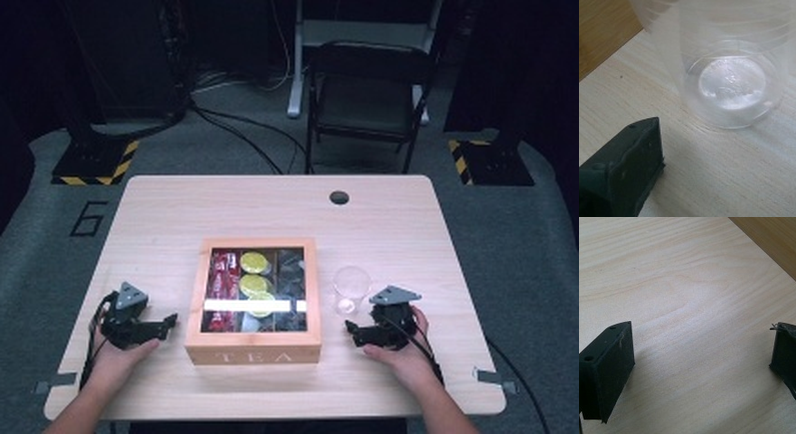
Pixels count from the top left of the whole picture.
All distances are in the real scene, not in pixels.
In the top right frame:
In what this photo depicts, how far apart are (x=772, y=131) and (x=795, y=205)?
3.2 centimetres

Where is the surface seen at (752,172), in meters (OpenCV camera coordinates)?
(0.026, 0.026, 0.097)

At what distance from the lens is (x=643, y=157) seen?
0.257 ft

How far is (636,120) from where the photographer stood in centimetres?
12.0

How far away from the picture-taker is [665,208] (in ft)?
0.319

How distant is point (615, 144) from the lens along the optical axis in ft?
0.244

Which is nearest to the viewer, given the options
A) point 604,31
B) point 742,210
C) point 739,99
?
point 742,210

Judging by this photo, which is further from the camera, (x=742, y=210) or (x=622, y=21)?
(x=622, y=21)

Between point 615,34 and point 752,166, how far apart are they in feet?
0.316

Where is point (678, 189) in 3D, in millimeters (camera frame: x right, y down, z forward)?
(-3, 32, 100)

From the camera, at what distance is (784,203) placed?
0.089 m

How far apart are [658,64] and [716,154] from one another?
5.8cm

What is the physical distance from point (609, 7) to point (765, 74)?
0.264 ft

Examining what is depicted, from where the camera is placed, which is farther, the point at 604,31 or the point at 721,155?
the point at 604,31

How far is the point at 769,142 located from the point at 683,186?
0.129 ft

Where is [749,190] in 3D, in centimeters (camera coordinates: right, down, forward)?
(2.4, 3.2, 9.4)

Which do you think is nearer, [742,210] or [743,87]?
[742,210]

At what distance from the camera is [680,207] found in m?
0.096

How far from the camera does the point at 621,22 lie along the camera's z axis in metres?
0.137

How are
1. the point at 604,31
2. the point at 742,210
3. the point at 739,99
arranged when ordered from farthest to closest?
the point at 604,31 → the point at 739,99 → the point at 742,210

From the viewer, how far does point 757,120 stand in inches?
4.27

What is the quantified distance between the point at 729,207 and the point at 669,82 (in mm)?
66

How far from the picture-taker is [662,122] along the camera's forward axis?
0.117m
